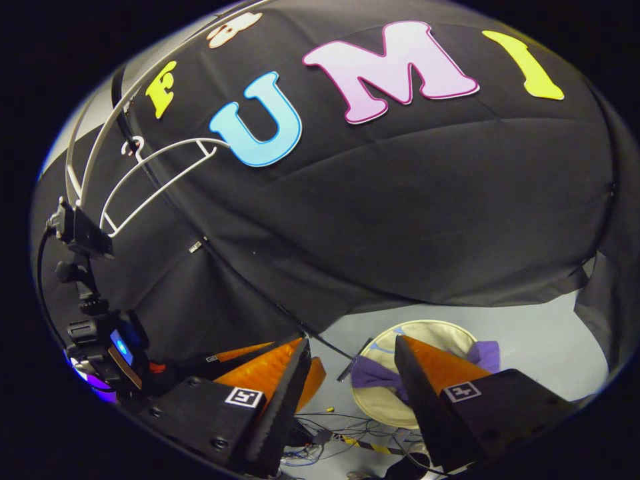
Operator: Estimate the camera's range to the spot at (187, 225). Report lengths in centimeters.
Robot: 87.2 cm
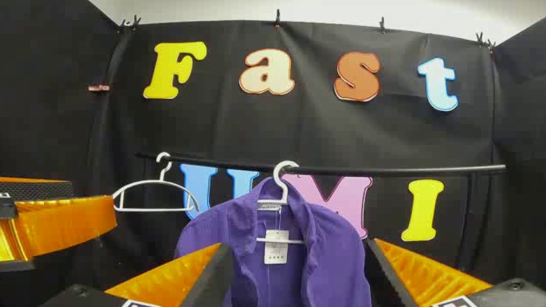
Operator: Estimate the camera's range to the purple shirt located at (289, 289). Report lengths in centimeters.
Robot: 54.0 cm
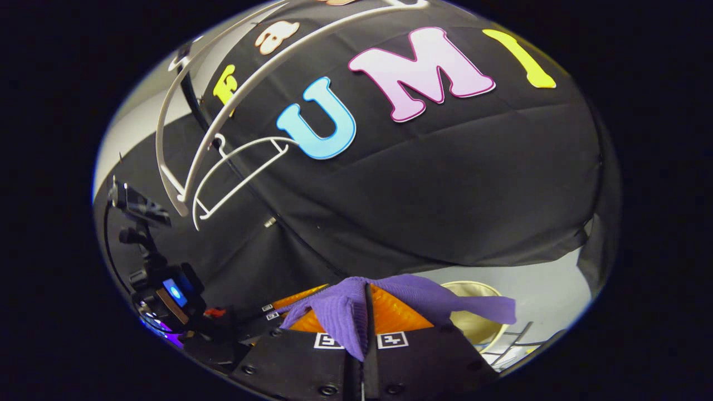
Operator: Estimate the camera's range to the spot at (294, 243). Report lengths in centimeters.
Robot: 101.3 cm
